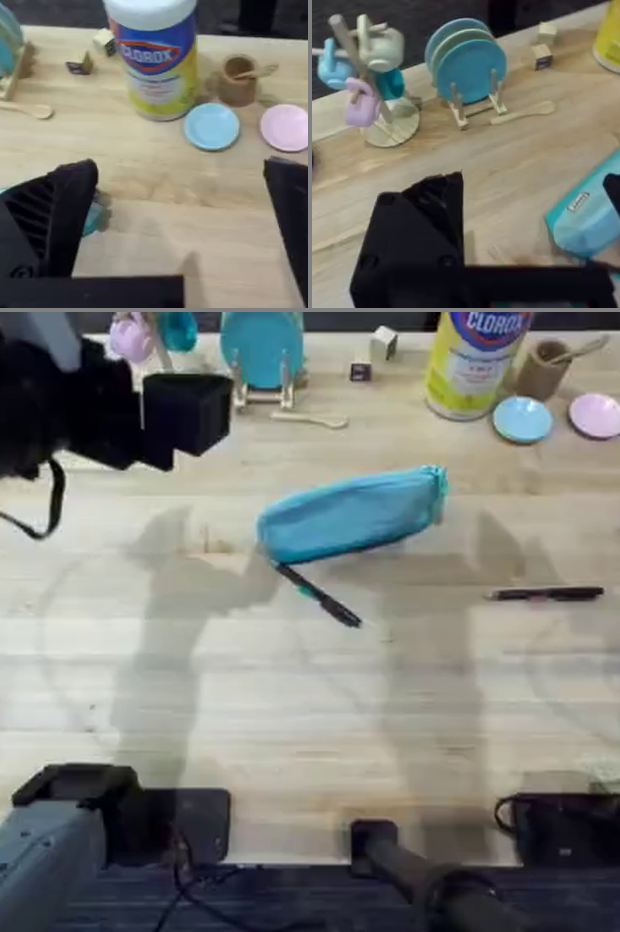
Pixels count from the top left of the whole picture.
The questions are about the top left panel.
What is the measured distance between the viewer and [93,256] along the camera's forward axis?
1.577 feet

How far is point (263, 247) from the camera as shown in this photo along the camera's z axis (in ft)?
1.515

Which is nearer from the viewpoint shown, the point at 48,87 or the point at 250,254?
the point at 250,254

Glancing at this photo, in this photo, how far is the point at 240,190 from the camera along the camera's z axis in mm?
499

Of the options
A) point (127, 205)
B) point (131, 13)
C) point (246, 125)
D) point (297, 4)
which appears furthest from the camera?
point (297, 4)

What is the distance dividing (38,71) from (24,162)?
17.2cm

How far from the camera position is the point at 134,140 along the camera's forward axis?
1.815 ft

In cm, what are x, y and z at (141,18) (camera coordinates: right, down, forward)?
(-1.3, -14.3, 38.6)

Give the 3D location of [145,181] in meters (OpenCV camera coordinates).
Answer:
(-0.011, 0.038, 0.521)

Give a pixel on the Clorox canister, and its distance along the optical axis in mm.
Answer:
(148, 39), 410 mm

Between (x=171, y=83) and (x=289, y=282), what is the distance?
28.7 centimetres

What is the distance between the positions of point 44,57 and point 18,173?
221 millimetres

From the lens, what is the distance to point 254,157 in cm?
52.0

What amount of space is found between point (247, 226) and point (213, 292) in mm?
93

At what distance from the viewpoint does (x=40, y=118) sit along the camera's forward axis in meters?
0.585

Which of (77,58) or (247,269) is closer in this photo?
(247,269)

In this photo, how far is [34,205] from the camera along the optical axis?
15.0 cm

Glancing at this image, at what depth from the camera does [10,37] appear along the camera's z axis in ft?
1.873
